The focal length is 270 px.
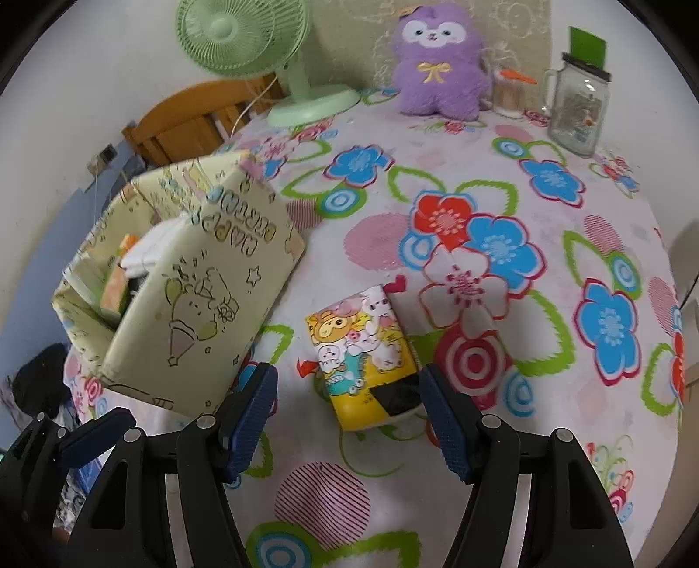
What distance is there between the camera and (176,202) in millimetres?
201

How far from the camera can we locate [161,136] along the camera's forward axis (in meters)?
0.723

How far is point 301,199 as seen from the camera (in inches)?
10.01

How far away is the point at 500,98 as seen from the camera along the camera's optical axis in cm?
26.9

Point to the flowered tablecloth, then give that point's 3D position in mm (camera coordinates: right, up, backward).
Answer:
(502, 184), at (150, 112, -213)

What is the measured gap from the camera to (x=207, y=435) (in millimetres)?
67

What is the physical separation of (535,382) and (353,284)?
140 mm

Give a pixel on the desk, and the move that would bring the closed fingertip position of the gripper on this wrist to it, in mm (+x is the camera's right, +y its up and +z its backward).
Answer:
(568, 271), offset (170, 58, -27)

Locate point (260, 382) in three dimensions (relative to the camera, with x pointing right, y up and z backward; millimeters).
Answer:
(-35, -33, -99)

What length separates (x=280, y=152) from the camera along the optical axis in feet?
1.064

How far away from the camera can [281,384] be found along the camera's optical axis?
16.4cm

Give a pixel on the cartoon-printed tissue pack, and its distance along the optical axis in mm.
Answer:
[365, 354], 140 mm

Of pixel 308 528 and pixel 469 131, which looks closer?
pixel 308 528

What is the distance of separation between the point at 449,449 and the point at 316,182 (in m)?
0.265

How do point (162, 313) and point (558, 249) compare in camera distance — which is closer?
point (162, 313)

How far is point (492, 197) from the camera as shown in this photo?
207 millimetres

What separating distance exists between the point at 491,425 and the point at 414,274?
12.7cm

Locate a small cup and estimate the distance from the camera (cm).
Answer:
(509,94), 25.1 cm

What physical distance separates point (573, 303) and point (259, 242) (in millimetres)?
222

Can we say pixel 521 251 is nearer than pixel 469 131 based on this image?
Yes

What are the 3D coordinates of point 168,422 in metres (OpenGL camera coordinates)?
(-0.143, -0.098, -0.164)

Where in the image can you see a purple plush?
(439, 65)

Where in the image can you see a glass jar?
(576, 114)
